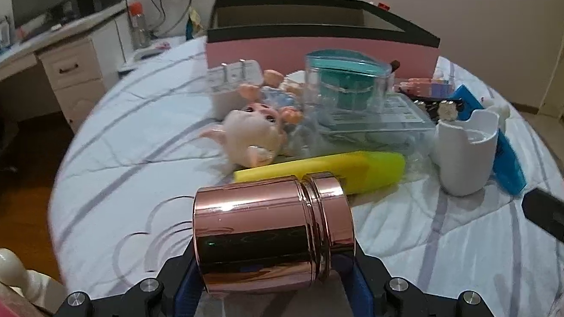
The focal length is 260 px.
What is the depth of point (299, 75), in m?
0.217
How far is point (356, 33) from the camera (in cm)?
23.8
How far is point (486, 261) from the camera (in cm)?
10.8
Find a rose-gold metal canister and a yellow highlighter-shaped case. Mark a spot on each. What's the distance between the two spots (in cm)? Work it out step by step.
Rose-gold metal canister: pixel (278, 234), depth ≈ 8.4 cm
Yellow highlighter-shaped case: pixel (361, 170), depth ≈ 13.8 cm
Offset in the image plane ≈ 5.1 cm
Depth offset = 13.8 - 8.4 = 5.4 cm
Distance = sqrt(offset in the image plane^2 + depth offset^2) = sqrt(5.1^2 + 5.4^2) = 7.4 cm
